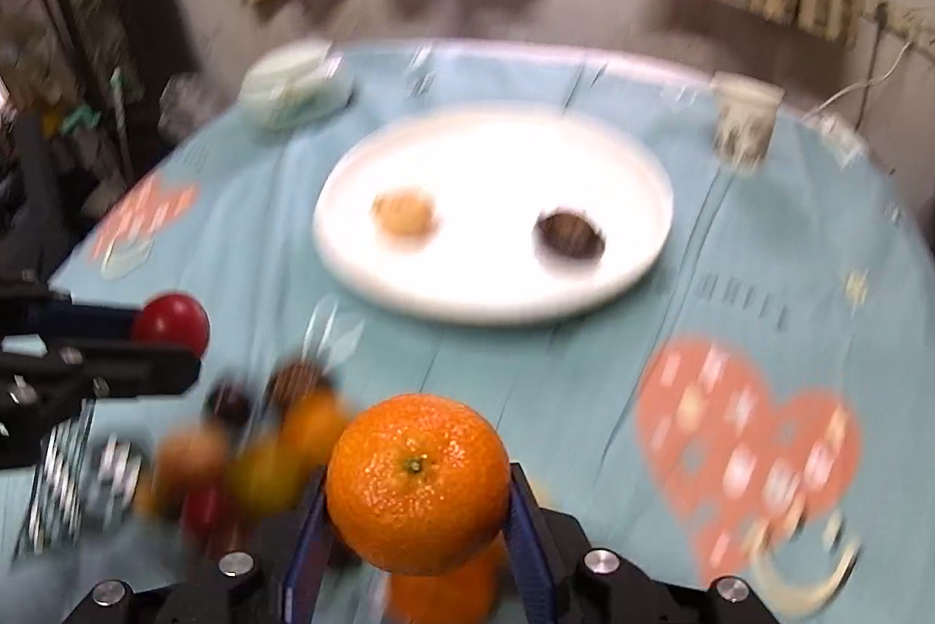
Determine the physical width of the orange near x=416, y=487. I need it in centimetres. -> About 4.2 centimetres.
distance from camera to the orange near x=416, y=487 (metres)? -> About 0.093 metres.
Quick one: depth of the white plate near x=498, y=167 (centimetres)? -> About 35.7 centimetres.
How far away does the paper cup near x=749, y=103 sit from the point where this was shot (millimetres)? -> About 271 millimetres.
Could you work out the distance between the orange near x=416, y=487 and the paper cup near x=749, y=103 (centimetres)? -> About 42.2 centimetres.
